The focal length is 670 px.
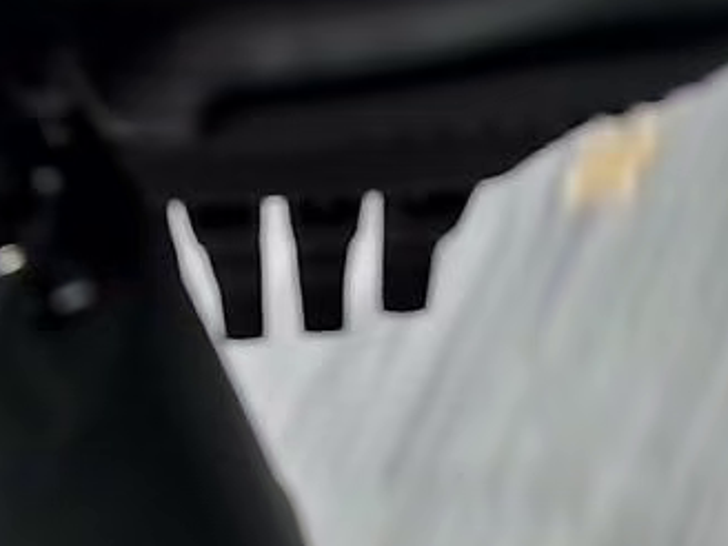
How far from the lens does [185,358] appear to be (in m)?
0.065

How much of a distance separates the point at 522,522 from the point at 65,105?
88.0 centimetres

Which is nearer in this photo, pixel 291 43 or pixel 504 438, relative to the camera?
pixel 291 43

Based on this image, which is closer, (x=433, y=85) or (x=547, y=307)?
(x=433, y=85)

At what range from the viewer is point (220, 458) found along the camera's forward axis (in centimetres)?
6.9

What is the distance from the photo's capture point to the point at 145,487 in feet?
0.205

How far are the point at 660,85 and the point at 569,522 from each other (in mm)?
829

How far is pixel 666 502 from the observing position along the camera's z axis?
0.733 meters

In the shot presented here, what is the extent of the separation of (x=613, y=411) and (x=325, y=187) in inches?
33.25

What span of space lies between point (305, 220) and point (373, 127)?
0.122 ft

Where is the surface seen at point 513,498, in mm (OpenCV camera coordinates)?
(194, 295, 869)

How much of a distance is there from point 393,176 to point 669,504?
30.70 inches

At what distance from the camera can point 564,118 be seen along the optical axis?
0.211ft

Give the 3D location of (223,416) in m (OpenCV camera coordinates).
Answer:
(-0.015, 0.015, 0.070)

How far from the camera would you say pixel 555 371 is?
3.046ft

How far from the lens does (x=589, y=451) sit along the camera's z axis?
0.827 m

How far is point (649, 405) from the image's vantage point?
0.808 meters

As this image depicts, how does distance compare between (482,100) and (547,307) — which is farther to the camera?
(547,307)

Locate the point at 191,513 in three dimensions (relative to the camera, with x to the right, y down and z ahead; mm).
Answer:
(-18, 25, 66)

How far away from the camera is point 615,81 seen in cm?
6.1

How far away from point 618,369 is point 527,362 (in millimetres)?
139
